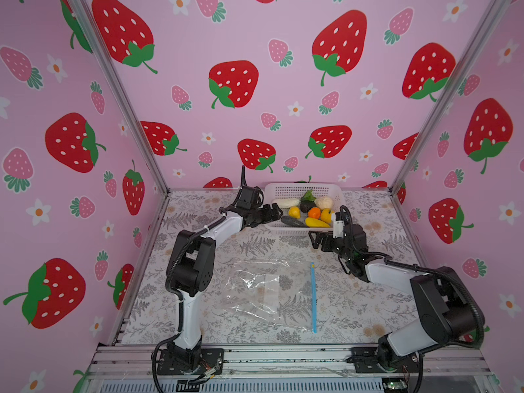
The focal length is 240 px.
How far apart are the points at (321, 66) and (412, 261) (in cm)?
83.0
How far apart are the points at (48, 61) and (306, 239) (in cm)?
99.0
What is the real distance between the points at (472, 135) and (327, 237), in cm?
58.6
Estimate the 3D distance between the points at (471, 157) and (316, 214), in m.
0.57
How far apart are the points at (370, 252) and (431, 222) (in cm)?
46.7
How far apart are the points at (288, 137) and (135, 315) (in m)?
0.92
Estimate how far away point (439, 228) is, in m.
0.95
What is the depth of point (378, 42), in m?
0.79
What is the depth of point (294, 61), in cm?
83.0
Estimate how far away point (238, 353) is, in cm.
78.4
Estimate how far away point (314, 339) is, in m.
0.80
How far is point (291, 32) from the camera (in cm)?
76.6
